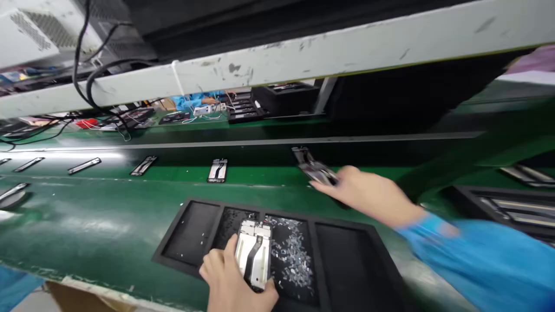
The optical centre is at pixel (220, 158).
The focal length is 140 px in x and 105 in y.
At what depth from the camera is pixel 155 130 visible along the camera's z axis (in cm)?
118.0

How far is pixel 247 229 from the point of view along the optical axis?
1.101ft

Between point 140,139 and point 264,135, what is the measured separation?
1084 mm

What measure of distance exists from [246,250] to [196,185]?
0.997ft

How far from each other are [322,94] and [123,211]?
1.171 metres

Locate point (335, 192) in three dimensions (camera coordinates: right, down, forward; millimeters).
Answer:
(230, 91, 275)

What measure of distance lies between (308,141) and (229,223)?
0.603 meters

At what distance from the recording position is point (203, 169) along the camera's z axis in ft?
2.100

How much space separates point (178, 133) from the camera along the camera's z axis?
1169 millimetres

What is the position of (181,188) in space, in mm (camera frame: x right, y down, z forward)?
(-146, 150, 528)

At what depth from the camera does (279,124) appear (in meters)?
0.944

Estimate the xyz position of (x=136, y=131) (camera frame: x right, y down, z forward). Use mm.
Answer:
(-691, -296, 1144)

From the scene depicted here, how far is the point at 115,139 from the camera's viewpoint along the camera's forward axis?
4.029 ft

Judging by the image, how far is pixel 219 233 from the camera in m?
0.376

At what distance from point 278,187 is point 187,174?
37.4 centimetres

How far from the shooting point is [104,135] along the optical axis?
1264 mm

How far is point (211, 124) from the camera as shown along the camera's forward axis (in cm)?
98.3
